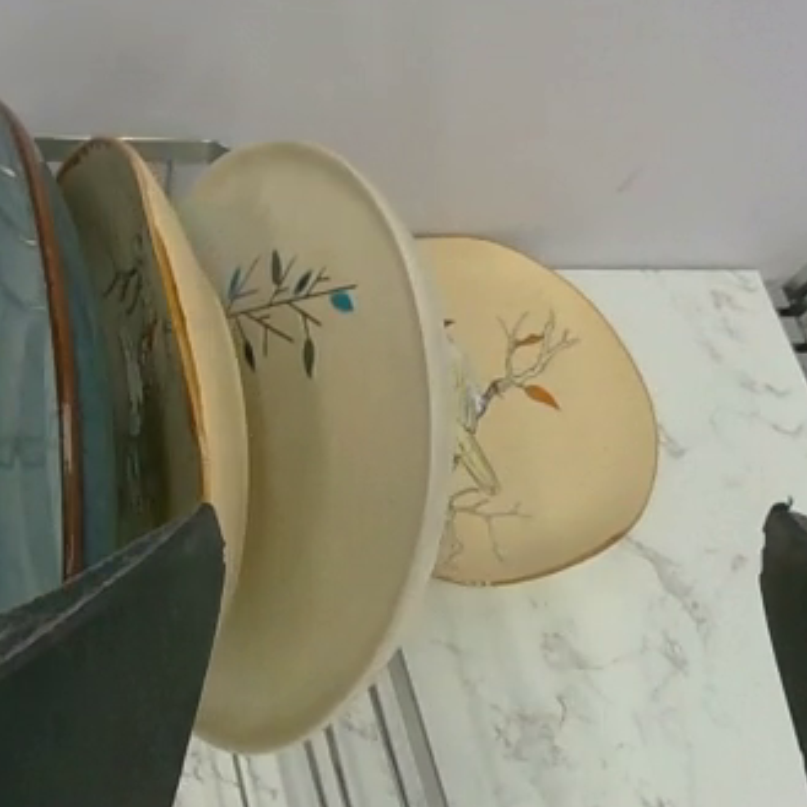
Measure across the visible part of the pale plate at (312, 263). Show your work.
Real size: about 18.1 cm
Edge pixels: (309, 149), (328, 720)
Size in the image = sqrt((328 - 309)^2 + (720 - 149)^2) = 571 px
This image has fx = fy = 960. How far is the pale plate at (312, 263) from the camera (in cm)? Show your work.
Distance = focal length * real size / size in the image = 960 * 18.1 / 571 = 30.4 cm
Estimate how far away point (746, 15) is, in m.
0.438
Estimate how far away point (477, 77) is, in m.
0.427
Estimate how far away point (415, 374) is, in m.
0.277
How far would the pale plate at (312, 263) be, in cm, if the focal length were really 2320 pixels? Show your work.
Distance = focal length * real size / size in the image = 2320 * 18.1 / 571 = 73.5 cm
